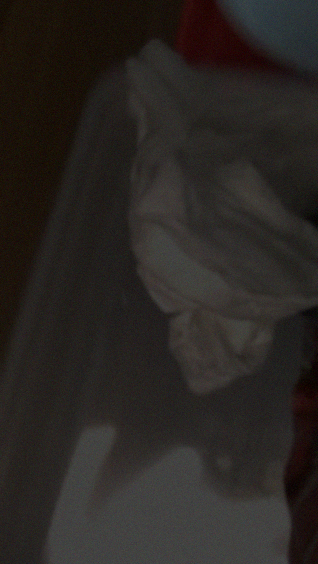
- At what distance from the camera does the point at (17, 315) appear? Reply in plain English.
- The point at (17, 315) is at a depth of 0.326 metres.
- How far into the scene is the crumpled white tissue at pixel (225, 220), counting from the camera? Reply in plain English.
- From the viewpoint of this photo, the crumpled white tissue at pixel (225, 220) is 0.083 metres away.
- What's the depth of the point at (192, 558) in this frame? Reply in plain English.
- The distance between the camera and the point at (192, 558) comes out to 0.294 metres.
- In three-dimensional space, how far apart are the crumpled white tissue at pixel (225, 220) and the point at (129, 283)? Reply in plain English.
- From the crumpled white tissue at pixel (225, 220) to the point at (129, 283) it is 0.230 metres.
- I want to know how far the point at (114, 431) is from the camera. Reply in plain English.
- The range from the camera to the point at (114, 431) is 0.306 metres.
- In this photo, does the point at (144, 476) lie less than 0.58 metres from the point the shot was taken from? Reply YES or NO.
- YES.
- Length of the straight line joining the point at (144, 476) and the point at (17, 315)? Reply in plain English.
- The point at (17, 315) lies at a distance from the point at (144, 476) of about 0.119 metres.
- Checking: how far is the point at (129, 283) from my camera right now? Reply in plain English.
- From the viewpoint of this photo, the point at (129, 283) is 0.312 metres away.
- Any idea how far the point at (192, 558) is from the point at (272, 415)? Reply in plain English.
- Straight-line distance, the point at (192, 558) to the point at (272, 415): 0.089 metres.
